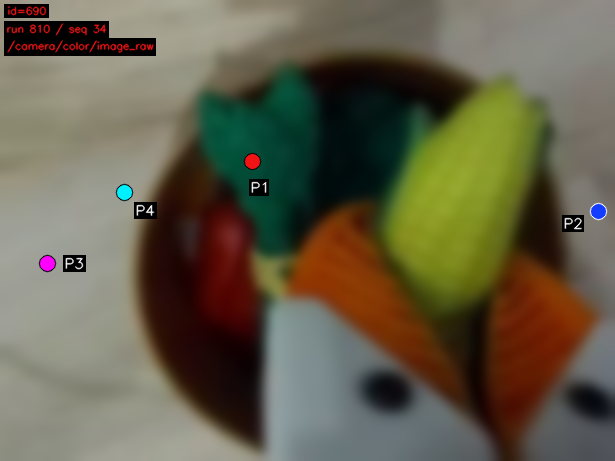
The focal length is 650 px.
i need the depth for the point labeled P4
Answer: Approximately 30.2 centimetres.
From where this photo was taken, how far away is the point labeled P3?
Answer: Roughly 30.0 centimetres from the viewpoint.
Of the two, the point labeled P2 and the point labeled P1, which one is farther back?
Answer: The point labeled P2 is the more distant one.
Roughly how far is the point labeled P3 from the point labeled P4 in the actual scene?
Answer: Around 5.0 centimetres.
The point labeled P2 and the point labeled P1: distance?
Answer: The distance is about 19.4 centimetres.
